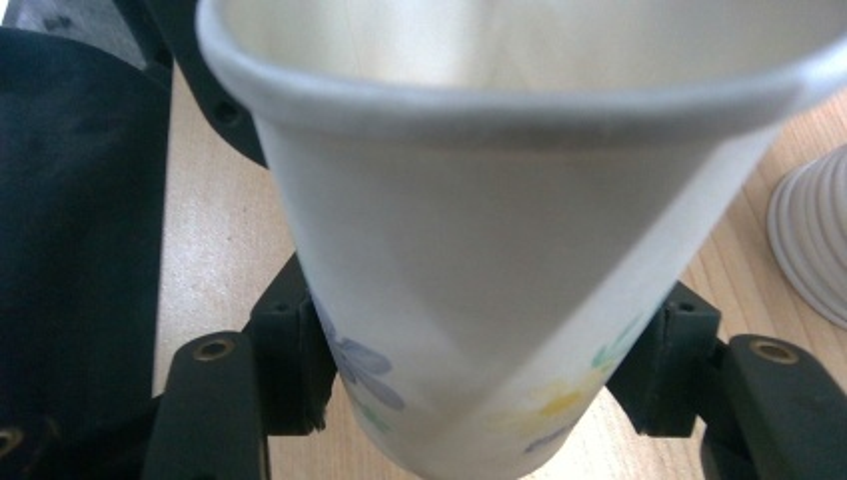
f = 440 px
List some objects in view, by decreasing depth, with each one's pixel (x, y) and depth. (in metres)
black chair: [84, 131]; 0.210 m
white ribbed object: [808, 211]; 0.149 m

